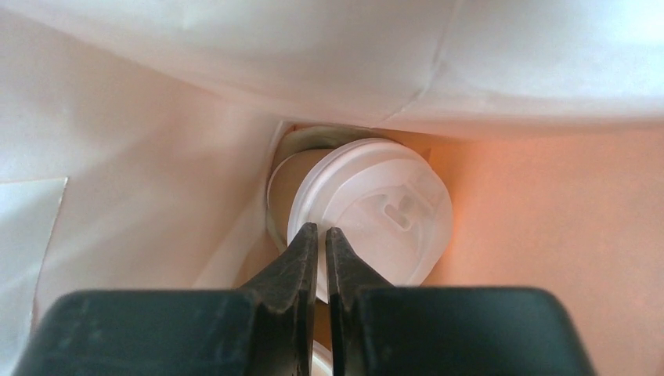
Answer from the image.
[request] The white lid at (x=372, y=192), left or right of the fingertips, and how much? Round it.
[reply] right: 2 centimetres
